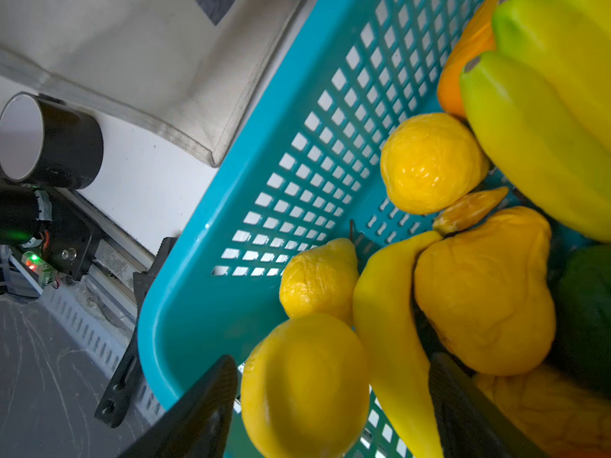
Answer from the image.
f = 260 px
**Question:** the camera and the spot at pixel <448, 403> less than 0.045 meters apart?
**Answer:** no

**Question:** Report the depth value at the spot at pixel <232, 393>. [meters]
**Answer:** Depth: 0.097 meters.

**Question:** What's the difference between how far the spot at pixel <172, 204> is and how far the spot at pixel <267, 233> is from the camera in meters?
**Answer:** My estimate is 0.132 meters.

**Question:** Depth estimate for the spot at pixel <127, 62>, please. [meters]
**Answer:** It's 0.174 meters away.

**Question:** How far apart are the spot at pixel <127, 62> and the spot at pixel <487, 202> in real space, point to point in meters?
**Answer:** Roughly 0.230 meters.

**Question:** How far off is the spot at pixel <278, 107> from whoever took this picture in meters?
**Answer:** Somewhere near 0.106 meters.

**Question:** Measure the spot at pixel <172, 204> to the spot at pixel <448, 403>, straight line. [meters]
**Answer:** Straight line: 0.279 meters.

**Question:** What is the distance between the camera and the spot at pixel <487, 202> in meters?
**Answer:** 0.127 meters or so.

